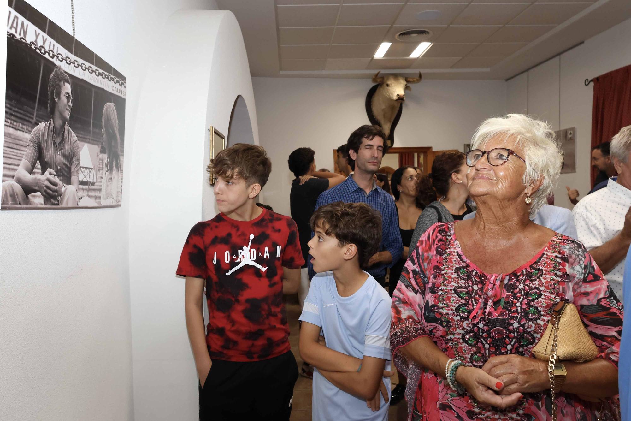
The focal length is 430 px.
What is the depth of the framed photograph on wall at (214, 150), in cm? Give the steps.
Edges: (213, 126), (213, 185)
True span ≈ 31.3 cm
Apparent span = 185 − 126 = 59 px
Distance = focal length × true span ÷ apparent span = 430 × 31.3 ÷ 59 = 228.1 cm
